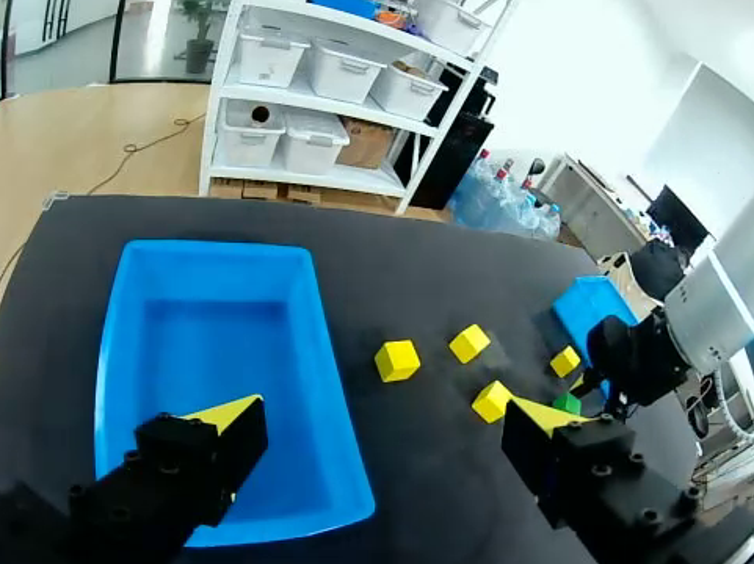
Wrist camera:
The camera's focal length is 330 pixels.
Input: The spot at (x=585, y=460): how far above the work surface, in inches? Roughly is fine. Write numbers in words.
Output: nine inches
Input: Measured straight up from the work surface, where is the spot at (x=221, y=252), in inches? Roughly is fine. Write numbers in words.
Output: three inches
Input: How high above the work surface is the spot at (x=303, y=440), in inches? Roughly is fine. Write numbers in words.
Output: zero inches
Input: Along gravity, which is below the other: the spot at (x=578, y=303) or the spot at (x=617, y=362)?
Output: the spot at (x=578, y=303)
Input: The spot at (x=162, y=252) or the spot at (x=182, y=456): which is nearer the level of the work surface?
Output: the spot at (x=162, y=252)
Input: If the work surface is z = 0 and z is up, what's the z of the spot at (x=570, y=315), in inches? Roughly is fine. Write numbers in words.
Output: one inch
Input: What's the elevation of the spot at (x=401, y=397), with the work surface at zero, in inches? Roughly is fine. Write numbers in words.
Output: zero inches
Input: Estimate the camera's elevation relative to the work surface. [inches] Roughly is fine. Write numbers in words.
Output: eleven inches
